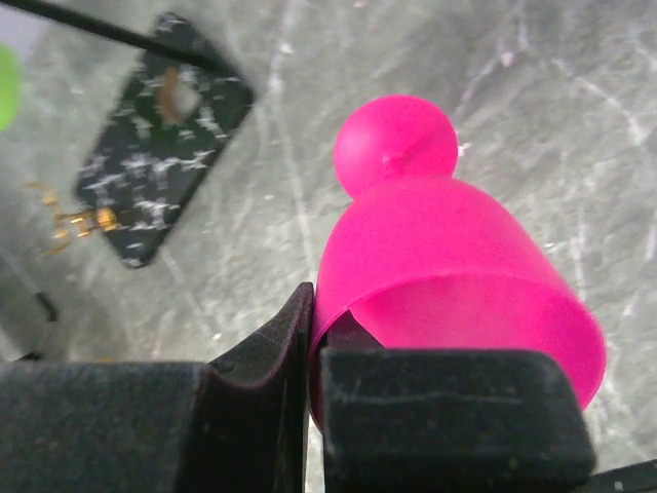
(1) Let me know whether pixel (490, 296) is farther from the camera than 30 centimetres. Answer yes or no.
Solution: No
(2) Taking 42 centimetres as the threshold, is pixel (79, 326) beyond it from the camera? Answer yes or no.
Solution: Yes
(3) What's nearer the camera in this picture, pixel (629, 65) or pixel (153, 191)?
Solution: Pixel (629, 65)
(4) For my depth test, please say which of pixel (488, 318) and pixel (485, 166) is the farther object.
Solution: Pixel (485, 166)
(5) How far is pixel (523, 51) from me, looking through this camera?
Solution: Roughly 29.9 centimetres
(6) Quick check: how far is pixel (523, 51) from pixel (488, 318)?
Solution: Roughly 24.2 centimetres
